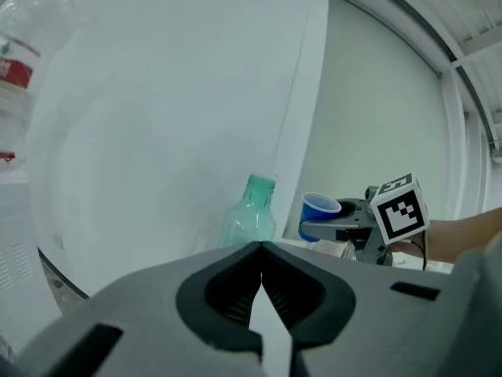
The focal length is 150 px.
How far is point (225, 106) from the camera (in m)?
0.440
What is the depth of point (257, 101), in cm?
44.9
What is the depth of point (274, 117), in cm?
45.4
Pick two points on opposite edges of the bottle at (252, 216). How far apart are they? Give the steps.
Real span: about 10.9 cm
Opposite edges: (232, 209), (276, 224)
Span in the image = sqrt((276 - 232)^2 + (224 - 209)^2) = 46 px
